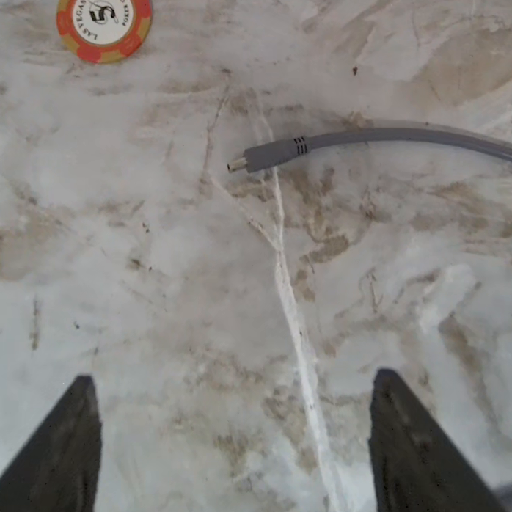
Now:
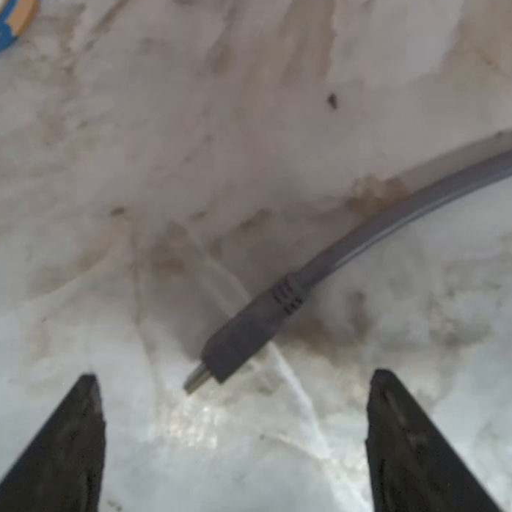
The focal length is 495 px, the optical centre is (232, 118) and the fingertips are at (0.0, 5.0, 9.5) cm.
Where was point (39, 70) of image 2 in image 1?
out of view
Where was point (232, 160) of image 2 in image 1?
[295, 74]
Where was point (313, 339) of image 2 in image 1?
[299, 182]
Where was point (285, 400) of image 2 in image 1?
[271, 208]
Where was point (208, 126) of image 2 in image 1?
[290, 53]
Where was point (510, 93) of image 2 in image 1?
[437, 107]
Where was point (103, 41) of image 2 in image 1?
out of view
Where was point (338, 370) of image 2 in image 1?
[305, 205]
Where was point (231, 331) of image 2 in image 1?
[262, 149]
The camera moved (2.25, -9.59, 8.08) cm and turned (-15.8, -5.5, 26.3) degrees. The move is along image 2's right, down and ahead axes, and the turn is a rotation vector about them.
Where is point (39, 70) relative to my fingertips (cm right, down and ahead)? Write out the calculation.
Match in image 1: out of view, so can't triangulate
Estimated depth ≈ 11.8 cm
Right of the camera = (x - centre x) * depth / focal length = (39 - 232) * 11.8 / 495 = -4.6 cm
Down from the camera = (y - centre y) * depth / focal length = (70 - 118) * 11.8 / 495 = -1.1 cm
Offset = (right, down, depth) - fingertips = (-4.6, -1.1, 11.8) - (0.0, 5.0, 9.5) = (-4.6, -6.1, 2.3) cm
Would the fingertips close on that exact spot? no
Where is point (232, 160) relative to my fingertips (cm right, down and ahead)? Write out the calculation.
Match in image 1: (295, 74)
Lens distortion: small
Corrected for the turn = (295, 74) rotated by (15.8, 5.5, -26.3) degrees = (288, -105)
Disparity in y = -105 - 160 = -265 px
Pixels from centre = -105 - 118 = -223 px
Depth = (focal length * move down - pixels from centre * move ahead) / disparity = (495 * (-9.59) - (-223) * 8.08) / (-265) = (-4747.05 - (-1801.84)) / (-265) = -2945.21 / (-265) = 11.1 cm
Right of the camera = (x - centre x) * depth / focal length = (232 - 232) * 11.1 / 495 = 0.0 cm
Down from the camera = (y - centre y) * depth / focal length = (160 - 118) * 11.1 / 495 = 0.9 cm
Offset = (right, down, depth) - fingertips = (0.0, 0.9, 11.1) - (0.0, 5.0, 9.5) = (0.0, -4.1, 1.6) cm
Would the fingertips close on that exact spot? no
